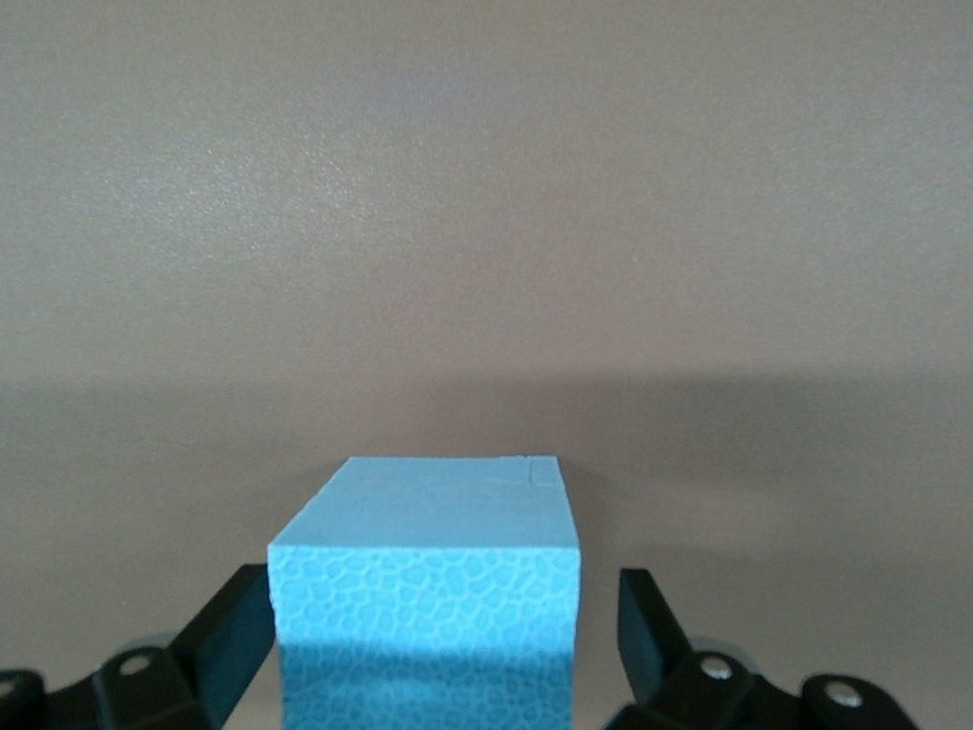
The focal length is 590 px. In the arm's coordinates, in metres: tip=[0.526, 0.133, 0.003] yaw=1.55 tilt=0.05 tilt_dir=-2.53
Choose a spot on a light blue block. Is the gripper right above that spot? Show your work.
Light blue block: pixel (427, 577)
Going straight down, the gripper lands at: (451, 581)
Error right in the picture ≈ 0.000 m
Error up in the picture ≈ 0.024 m
Picture right, in the arm's axes = (cos(yaw), sin(yaw)) = (cos(1.55), sin(1.55)) = (0.021, 1.000)
Picture up, in the arm's axes = (-sin(yaw), cos(yaw)) = (-1.000, 0.021)
Move = error right * picture right + error up * picture up = 0.000 * (0.021, 1.000) + 0.024 * (-1.000, 0.021) = (-0.024, 0.001) m
Target = tip + move = (0.526, 0.133) + (-0.024, 0.001) = (0.502, 0.134) m
Distance to move = sqrt((-0.024)^2 + 0.001^2) = 0.024 m
Lined up (within 0.02 m)? 0.024 >= 0.02, so no
